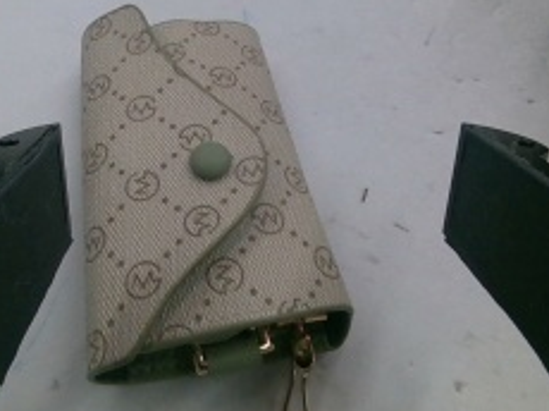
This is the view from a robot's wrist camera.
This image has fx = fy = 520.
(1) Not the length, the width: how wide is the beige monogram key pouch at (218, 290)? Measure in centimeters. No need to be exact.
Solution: A gripper closing on the beige monogram key pouch at (218, 290) needs an opening of about 5cm.
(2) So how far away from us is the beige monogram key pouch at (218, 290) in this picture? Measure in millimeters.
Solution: Seen from the camera, the beige monogram key pouch at (218, 290) lies at a depth of 104mm.
